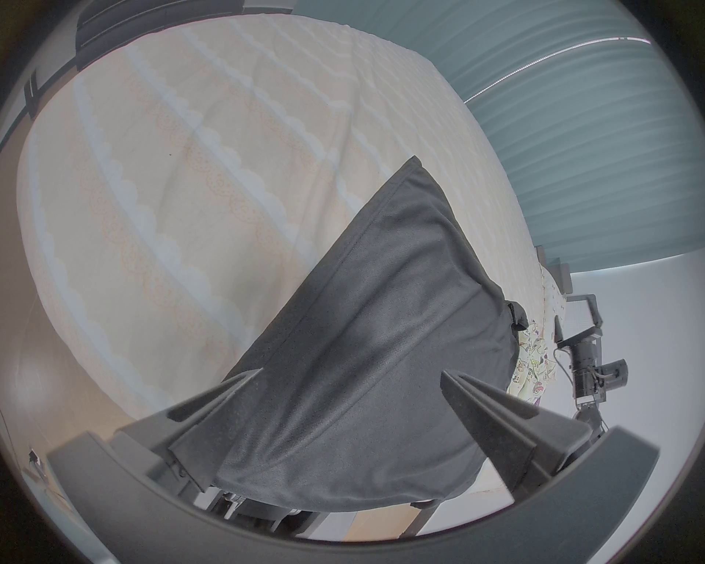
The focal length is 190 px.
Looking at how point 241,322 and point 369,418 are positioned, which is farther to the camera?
point 369,418

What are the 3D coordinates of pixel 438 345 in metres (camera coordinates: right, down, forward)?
(0.105, 0.077, 0.213)

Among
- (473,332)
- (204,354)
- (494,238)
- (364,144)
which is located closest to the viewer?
(204,354)

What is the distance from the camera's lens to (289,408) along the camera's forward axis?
0.115 m

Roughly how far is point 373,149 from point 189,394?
0.283m

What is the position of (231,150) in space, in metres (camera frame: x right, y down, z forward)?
(-0.093, -0.101, 0.115)

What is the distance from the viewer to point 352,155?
0.585ft

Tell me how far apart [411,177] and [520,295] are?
2.023ft

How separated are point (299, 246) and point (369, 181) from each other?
11.0 centimetres

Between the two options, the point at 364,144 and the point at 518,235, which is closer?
the point at 364,144

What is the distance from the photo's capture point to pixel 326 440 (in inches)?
4.90

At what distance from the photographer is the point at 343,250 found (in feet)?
0.513

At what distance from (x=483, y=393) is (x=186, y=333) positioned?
0.517 ft

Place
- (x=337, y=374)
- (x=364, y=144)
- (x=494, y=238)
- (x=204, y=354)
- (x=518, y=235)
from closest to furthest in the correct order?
(x=204, y=354)
(x=337, y=374)
(x=364, y=144)
(x=494, y=238)
(x=518, y=235)

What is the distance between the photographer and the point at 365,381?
148 millimetres

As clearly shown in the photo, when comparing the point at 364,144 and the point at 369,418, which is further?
the point at 364,144

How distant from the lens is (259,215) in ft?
0.406

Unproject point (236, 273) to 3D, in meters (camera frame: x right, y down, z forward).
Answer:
(-0.074, -0.005, 0.113)

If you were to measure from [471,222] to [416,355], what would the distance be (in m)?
0.284

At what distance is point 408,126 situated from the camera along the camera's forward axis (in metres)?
0.253

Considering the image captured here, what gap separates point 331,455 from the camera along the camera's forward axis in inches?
4.88

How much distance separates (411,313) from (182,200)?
21.4 cm

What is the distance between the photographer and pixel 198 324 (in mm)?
96
